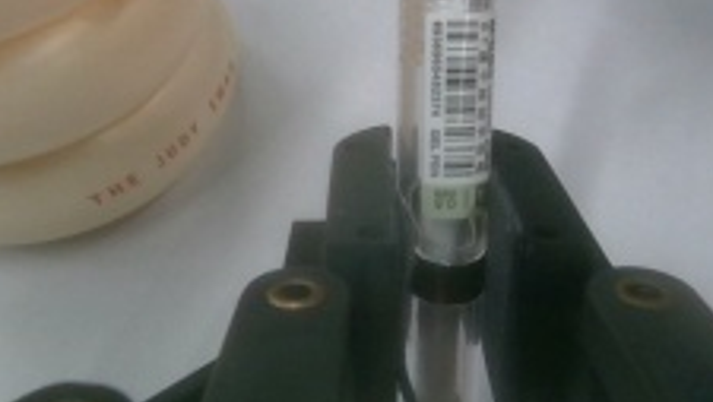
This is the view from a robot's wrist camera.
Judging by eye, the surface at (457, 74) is 8.2 cm from the camera.
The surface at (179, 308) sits 17.1 cm from the camera.
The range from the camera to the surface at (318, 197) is 18.7 cm.
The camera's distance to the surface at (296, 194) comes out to 18.7 cm.
